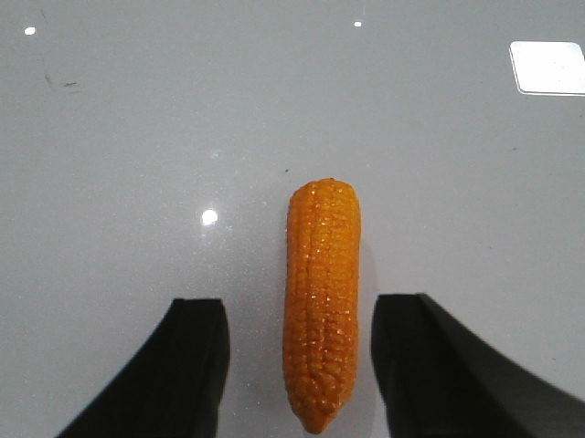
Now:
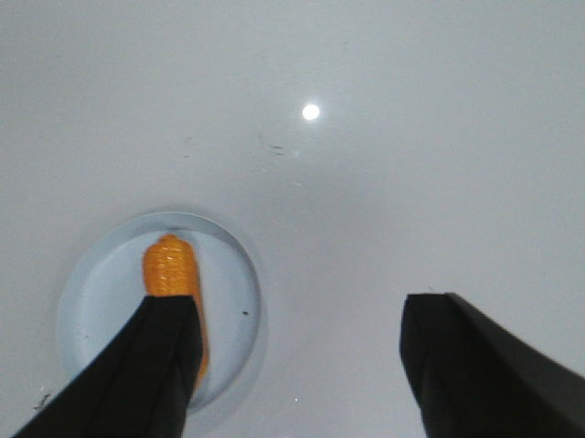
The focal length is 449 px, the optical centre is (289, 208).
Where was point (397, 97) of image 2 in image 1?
[204, 18]
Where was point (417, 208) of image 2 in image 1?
[248, 102]
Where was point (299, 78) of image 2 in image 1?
[95, 25]
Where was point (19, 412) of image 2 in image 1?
out of view
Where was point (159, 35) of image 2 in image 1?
out of view
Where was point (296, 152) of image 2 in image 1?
[100, 85]
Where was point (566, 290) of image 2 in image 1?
[428, 133]
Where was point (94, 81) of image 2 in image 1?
out of view
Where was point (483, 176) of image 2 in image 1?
[310, 60]
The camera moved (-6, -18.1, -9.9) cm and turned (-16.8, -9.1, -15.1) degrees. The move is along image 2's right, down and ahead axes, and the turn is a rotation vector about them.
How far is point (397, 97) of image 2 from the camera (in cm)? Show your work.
Same point in image 1: (204, 18)
Lens distortion: small
With the camera's turn undone = (204, 18) rotated by (16.8, 9.1, 15.1) degrees = (348, -171)
Disparity in y = -171 − 97 = -268 px
Pixels from centre = -171 − 208 = -379 px
Depth = (focal length × move down − pixels from centre × move ahead) / disparity = (449 × (-18.1) − (-379) × (-9.9)) / (-268) = (-8126.9 − 3752.1) / (-268) = -11879 / (-268) = 44.3 cm
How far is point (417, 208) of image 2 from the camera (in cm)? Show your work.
Same point in image 1: (248, 102)
Lens distortion: small
With the camera's turn undone = (248, 102) rotated by (16.8, 9.1, 15.1) degrees = (370, -50)
Disparity in y = -50 − 208 = -258 px
Pixels from centre = -50 − 208 = -258 px
Depth = (focal length × move down − pixels from centre × move ahead) / disparity = (449 × (-18.1) − (-258) × (-9.9)) / (-258) = (-8126.9 − 2554.2) / (-258) = -10681.1 / (-258) = 41.4 cm
